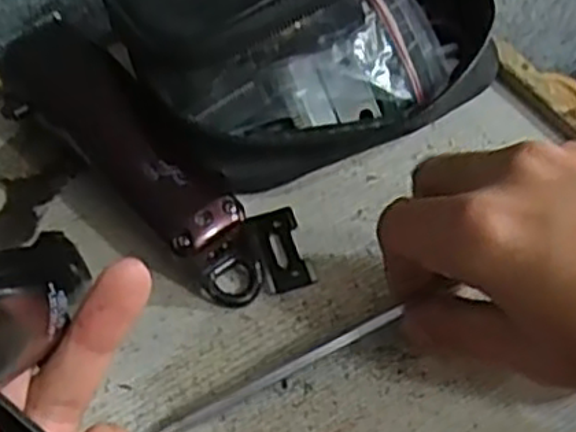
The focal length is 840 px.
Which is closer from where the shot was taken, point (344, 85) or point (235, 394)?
point (235, 394)

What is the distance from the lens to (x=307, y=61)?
38.1cm

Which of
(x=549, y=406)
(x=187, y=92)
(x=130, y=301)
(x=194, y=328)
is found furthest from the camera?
(x=187, y=92)

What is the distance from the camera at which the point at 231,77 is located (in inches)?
15.17

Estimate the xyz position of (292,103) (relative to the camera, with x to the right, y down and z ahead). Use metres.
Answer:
(0.002, -0.050, 0.375)

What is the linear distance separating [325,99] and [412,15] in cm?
5.2

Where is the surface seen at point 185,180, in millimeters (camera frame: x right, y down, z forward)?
(-42, -15, 346)

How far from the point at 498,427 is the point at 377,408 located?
1.80 inches

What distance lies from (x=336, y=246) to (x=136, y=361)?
98mm

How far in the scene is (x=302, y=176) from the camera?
1.268 ft

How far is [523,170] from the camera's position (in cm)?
26.0

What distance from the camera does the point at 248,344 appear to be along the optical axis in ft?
1.126

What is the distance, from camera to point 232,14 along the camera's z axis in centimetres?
32.3

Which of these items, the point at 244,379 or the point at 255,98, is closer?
the point at 244,379

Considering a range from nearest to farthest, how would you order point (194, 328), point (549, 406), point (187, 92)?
point (549, 406), point (194, 328), point (187, 92)

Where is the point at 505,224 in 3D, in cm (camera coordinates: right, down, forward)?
(6.5, 0.2, 25.2)

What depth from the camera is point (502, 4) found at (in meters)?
0.691

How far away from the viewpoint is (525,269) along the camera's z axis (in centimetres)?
25.0

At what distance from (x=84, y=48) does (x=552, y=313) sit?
0.821 ft

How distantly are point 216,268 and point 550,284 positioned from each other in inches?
6.06

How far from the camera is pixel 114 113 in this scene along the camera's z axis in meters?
0.374

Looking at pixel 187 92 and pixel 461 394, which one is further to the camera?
pixel 187 92

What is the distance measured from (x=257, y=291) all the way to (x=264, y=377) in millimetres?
39
